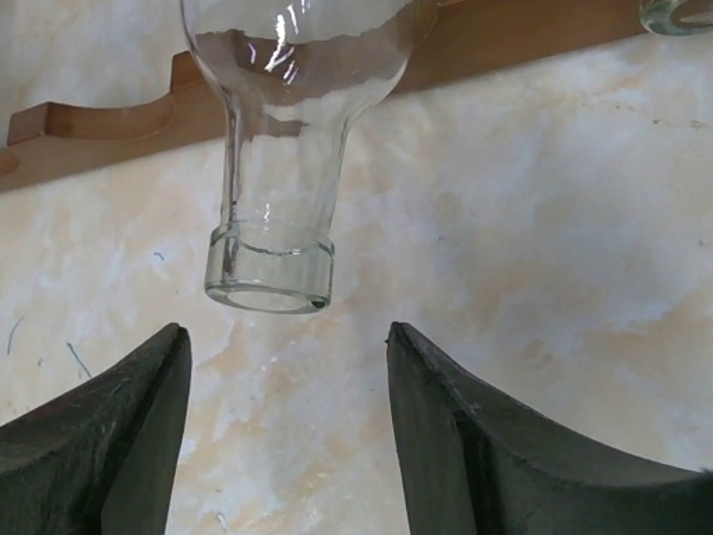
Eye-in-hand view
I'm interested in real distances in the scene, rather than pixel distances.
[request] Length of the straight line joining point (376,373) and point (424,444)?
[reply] Going straight from point (376,373) to point (424,444) covers 0.092 m.
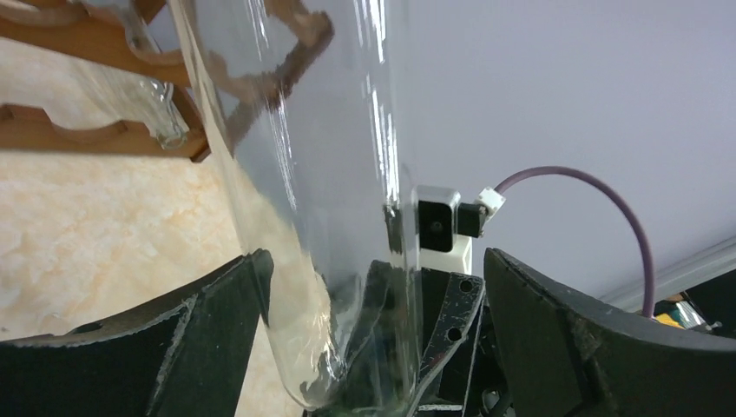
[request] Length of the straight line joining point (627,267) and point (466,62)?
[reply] Going straight from point (627,267) to point (466,62) covers 0.448 m.
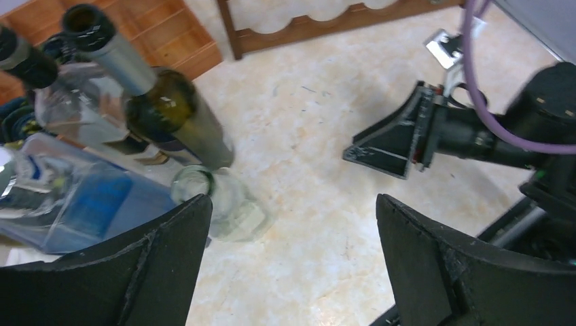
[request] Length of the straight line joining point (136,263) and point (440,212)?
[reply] Going straight from point (136,263) to point (440,212) covers 0.439 m.
